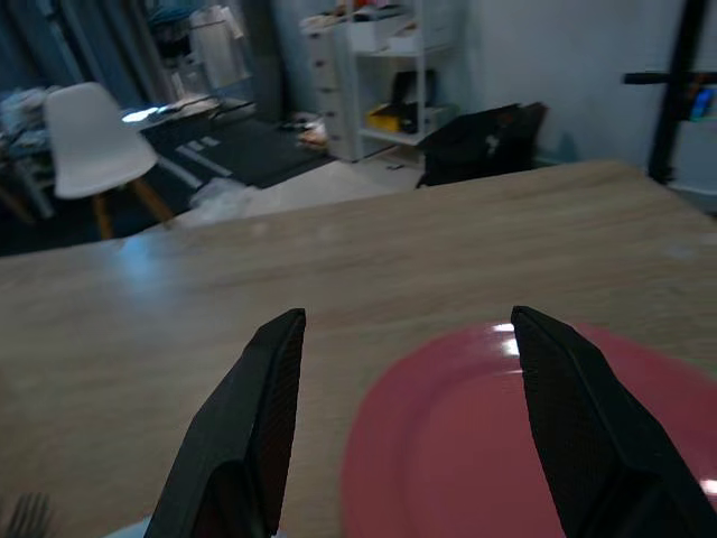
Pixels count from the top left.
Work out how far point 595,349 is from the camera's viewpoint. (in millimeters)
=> 84 millimeters
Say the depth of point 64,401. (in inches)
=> 14.7 inches
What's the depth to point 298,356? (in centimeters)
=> 10.1 centimeters
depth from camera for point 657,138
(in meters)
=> 1.197 meters
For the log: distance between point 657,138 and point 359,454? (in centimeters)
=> 128.9 centimeters
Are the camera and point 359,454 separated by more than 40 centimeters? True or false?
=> false
